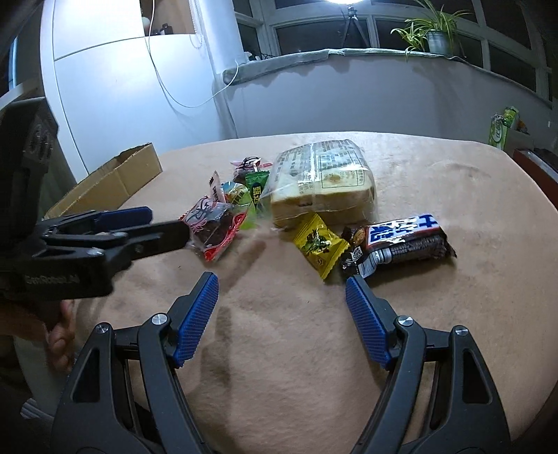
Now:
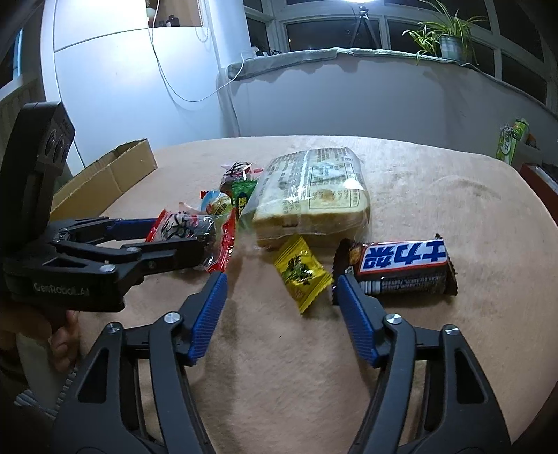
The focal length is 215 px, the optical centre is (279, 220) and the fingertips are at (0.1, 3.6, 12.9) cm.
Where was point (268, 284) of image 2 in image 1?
[289, 257]
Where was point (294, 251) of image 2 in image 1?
[311, 227]
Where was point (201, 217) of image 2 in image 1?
[218, 204]
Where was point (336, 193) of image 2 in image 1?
[344, 174]
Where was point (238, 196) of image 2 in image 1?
[252, 186]
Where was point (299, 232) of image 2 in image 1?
[314, 210]
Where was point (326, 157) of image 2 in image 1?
[331, 147]
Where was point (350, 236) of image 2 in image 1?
[358, 213]
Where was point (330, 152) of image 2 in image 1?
[333, 143]
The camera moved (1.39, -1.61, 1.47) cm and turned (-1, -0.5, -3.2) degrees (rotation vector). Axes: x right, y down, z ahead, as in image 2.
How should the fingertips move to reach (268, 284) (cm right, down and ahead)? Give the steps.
Match in image 1: (289, 257)
Lens distortion: small
Corrected for the turn = (289, 257) rotated by (1, 0.5, 3.2) degrees = (289, 254)
Parallax in y = 254 - 284 = -30 px
Pixels from centre = 254 - 220 = 34 px
Depth = (focal length * move down - pixels from centre * move ahead) / parallax = (215 * (-1.61) - 34 * 1.47) / (-30) = (-346.15 - 49.98) / (-30) = -396.13 / (-30) = 13.2 cm
Right of the camera = (x - centre x) * depth / focal length = (268 - 279) * 13.2 / 215 = -0.7 cm
Down from the camera = (y - centre y) * depth / focal length = (284 - 220) * 13.2 / 215 = 3.9 cm
From the fingertips = (right, down, depth) - fingertips = (-0.7, 3.9, 13.2) - (0.1, 3.6, 12.9) = (-0.8, 0.3, 0.3) cm
Is that point where the fingertips would close? yes
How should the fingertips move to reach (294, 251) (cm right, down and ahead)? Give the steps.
Match in image 1: (311, 227)
Lens distortion: small
Corrected for the turn = (311, 227) rotated by (1, 0.5, 3.2) degrees = (313, 225)
Parallax in y = 225 - 251 = -26 px
Pixels from centre = 225 - 220 = 5 px
Depth = (focal length * move down - pixels from centre * move ahead) / parallax = (215 * (-1.61) - 5 * 1.47) / (-26) = (-346.15 - 7.35) / (-26) = -353.5 / (-26) = 13.6 cm
Right of the camera = (x - centre x) * depth / focal length = (294 - 279) * 13.6 / 215 = 0.9 cm
Down from the camera = (y - centre y) * depth / focal length = (251 - 220) * 13.6 / 215 = 2.0 cm
From the fingertips = (right, down, depth) - fingertips = (0.9, 2.0, 13.6) - (0.1, 3.6, 12.9) = (0.8, -1.6, 0.7) cm
Is that point where the fingertips would close? maybe
